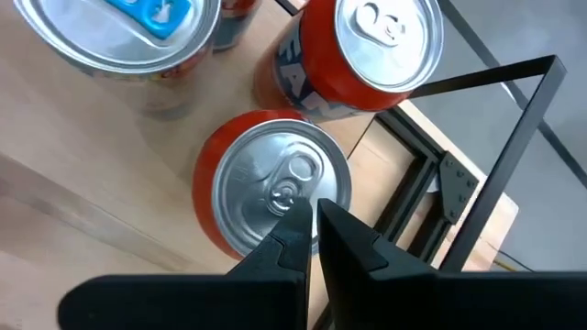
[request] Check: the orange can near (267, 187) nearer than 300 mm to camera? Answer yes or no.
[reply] Yes
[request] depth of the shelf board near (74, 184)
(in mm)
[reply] 191 mm
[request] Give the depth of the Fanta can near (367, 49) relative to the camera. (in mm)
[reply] 119 mm
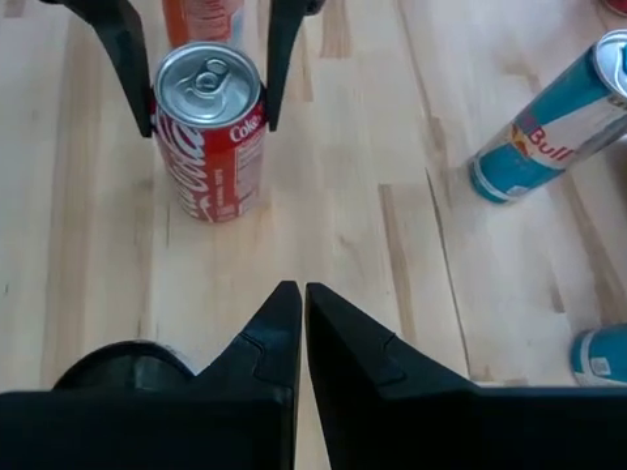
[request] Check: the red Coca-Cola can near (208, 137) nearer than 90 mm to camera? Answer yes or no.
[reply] No
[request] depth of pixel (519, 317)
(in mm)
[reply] 334 mm
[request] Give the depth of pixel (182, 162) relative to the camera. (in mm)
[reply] 225 mm
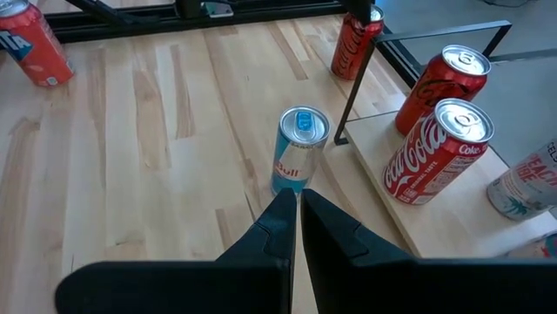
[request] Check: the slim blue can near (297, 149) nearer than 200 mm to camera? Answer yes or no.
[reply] No
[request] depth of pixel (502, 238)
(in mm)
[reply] 327 mm
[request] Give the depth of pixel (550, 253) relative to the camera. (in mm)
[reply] 248 mm
